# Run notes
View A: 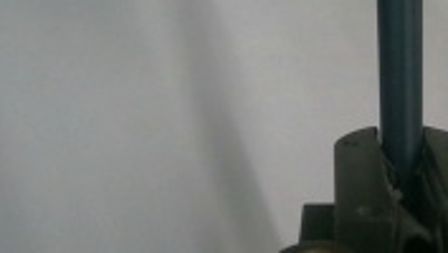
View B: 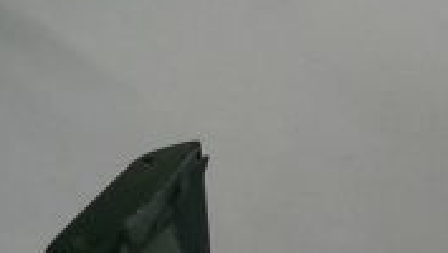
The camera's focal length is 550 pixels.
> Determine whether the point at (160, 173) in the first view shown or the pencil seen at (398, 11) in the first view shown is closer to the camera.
pencil seen at (398, 11) in the first view shown
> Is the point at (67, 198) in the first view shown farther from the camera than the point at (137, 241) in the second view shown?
yep
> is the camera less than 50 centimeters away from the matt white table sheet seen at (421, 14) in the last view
yep
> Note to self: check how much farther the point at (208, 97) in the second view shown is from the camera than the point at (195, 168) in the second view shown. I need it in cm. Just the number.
11.6
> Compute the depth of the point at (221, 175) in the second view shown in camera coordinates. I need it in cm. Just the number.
19.0
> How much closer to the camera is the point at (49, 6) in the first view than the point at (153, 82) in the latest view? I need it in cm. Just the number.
4.7
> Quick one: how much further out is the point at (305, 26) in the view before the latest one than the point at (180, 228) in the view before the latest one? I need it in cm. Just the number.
2.9
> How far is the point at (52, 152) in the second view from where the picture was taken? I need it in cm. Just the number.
21.3
